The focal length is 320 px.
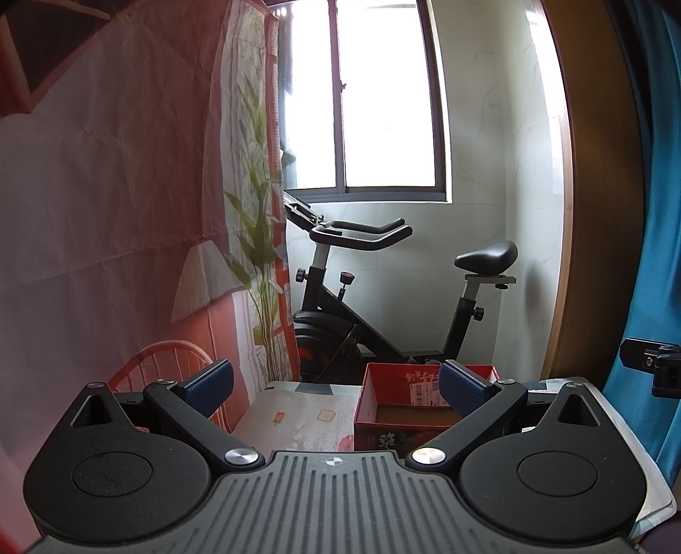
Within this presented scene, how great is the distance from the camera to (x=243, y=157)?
28.51 inches

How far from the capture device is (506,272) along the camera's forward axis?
1.328 metres

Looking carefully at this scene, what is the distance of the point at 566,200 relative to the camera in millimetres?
729

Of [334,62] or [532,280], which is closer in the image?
[532,280]

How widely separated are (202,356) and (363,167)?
4.112 feet

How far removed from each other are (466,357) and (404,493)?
163.6 cm

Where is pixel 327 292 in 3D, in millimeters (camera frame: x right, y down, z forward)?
(-32, 23, 1229)

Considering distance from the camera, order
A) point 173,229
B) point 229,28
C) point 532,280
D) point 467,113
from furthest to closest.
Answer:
point 467,113 → point 532,280 → point 229,28 → point 173,229

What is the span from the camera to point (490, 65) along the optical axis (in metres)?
1.108

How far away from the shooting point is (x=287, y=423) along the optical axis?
2.361 feet

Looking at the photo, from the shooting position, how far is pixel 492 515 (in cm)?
3.9

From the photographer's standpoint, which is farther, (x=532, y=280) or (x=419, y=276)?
(x=419, y=276)

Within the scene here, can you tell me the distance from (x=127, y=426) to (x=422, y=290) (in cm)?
146.5

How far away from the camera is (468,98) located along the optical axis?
1.188 metres

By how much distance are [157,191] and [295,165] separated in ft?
4.090

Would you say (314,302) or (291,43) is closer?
(314,302)

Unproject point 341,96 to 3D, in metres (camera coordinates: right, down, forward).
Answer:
(0.034, -0.966, 1.410)

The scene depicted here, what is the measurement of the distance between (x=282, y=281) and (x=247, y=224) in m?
0.308

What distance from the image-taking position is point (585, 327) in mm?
760

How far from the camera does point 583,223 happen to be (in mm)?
690

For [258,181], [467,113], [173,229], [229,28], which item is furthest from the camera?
[467,113]

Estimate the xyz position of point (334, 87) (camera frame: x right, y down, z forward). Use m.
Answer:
(-0.003, -1.016, 1.397)

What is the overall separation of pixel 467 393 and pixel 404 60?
1741mm
